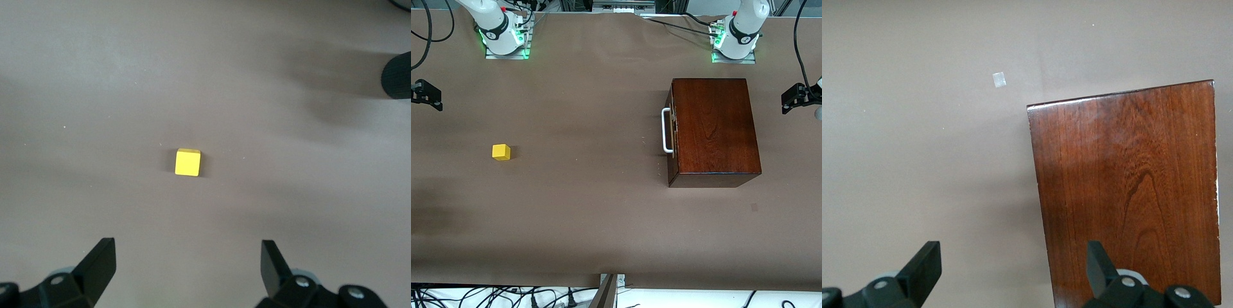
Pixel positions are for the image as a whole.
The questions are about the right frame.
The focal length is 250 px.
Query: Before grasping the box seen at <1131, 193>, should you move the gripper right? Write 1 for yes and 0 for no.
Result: 1
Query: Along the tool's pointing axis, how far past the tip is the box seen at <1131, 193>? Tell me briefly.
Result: 7.6 inches forward.
